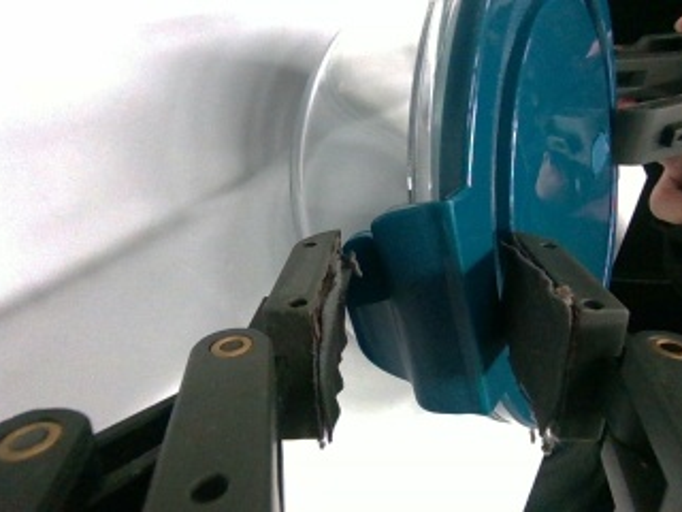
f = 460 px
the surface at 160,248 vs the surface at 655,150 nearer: the surface at 160,248
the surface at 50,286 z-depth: 5.1 in
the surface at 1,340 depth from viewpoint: 4.8 in
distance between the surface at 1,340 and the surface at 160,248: 1.8 in
